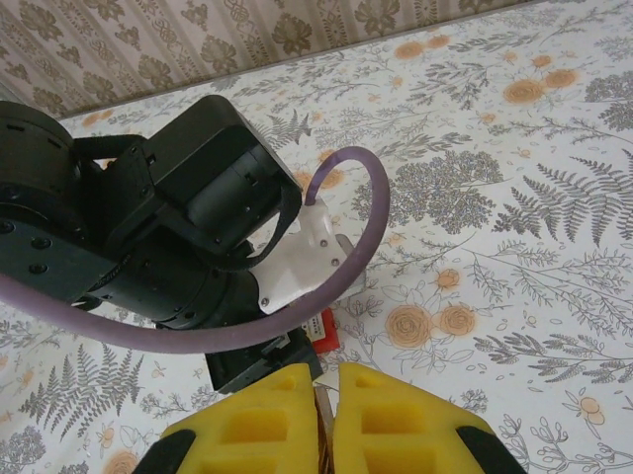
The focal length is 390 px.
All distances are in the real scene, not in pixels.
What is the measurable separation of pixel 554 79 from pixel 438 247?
0.252 meters

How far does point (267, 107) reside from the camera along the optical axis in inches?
22.90

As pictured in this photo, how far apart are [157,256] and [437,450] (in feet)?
0.571

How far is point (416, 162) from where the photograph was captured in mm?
431

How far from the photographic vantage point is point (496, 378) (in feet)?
0.958

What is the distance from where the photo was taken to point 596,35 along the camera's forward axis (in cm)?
44.9

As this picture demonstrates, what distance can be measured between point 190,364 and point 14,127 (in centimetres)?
28.2

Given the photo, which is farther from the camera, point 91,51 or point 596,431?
point 91,51

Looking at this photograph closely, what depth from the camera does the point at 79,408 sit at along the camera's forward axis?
0.398 metres

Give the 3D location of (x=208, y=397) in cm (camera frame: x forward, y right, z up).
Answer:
(35.9, -10.4, -15.0)

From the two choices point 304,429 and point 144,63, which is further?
point 144,63

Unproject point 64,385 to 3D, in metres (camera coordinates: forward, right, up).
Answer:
(0.420, -0.280, -0.164)

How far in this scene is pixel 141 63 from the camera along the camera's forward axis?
2.343ft

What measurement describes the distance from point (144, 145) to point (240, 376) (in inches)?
6.19

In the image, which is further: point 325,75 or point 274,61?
point 274,61

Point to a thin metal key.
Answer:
(323,426)

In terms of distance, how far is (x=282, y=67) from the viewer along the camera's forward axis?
0.630 m

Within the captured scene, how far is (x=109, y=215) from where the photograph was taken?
0.177 meters
